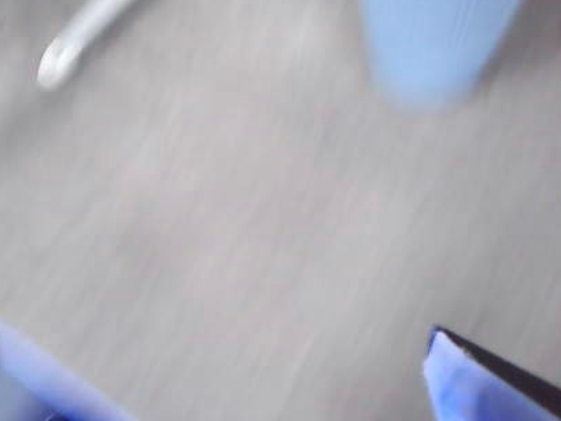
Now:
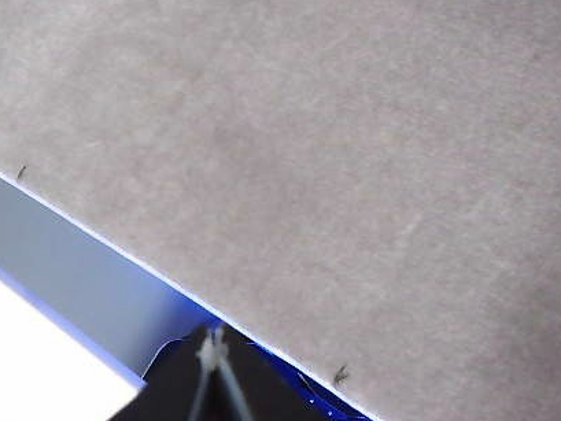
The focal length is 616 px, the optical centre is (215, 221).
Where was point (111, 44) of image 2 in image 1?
[25, 134]
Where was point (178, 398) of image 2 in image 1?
on the gripper
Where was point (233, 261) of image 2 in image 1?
[128, 368]
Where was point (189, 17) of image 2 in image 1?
[108, 120]
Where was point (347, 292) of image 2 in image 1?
[239, 409]
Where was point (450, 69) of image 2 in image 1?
[345, 204]
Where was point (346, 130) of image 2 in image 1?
[249, 249]
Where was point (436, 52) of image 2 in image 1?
[334, 187]
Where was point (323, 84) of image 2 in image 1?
[230, 202]
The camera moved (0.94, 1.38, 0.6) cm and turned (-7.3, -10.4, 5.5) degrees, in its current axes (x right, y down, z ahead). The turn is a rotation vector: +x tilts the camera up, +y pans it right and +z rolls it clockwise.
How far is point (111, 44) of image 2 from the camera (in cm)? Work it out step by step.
Same point in image 1: (25, 134)
Lens distortion: small
With the camera's turn undone = (25, 134) rotated by (7.3, 10.4, -5.5) degrees = (128, 70)
Shift in y = 70 - 44 = 26 px
Pixels from centre = 70 - 221 = -151 px
Depth = (focal length * move down - pixels from centre * move ahead) / shift = (616 * 1.38 - (-151) * 0.6) / 26 = (850.08 - (-90.6)) / 26 = 940.68 / 26 = 36.2 cm
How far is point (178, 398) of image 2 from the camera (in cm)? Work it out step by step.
Same point in image 1: it moves with the camera, so can't triangulate
Depth by eye: about 9.7 cm
